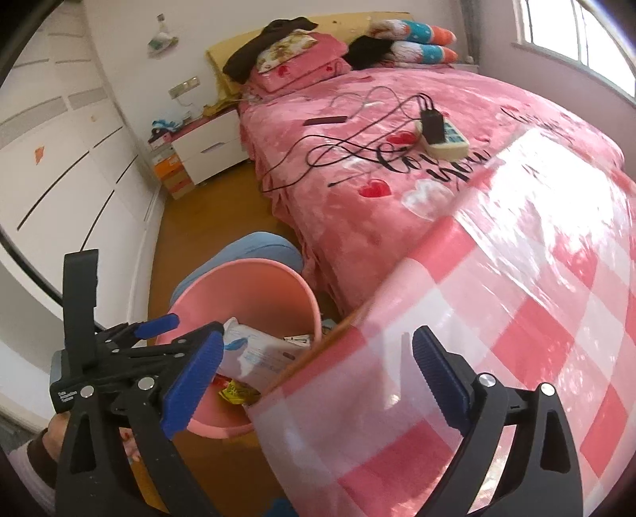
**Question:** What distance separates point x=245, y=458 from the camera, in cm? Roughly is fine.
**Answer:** About 57 cm

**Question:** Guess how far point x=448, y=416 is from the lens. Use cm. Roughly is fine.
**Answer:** About 7 cm

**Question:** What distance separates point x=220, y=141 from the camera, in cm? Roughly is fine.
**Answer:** About 145 cm

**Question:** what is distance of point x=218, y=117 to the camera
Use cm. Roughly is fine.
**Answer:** About 132 cm

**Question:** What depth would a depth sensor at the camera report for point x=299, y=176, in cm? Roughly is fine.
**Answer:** About 51 cm

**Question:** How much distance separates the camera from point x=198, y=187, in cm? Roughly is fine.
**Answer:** About 166 cm

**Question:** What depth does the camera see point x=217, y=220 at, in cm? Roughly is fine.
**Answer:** About 130 cm

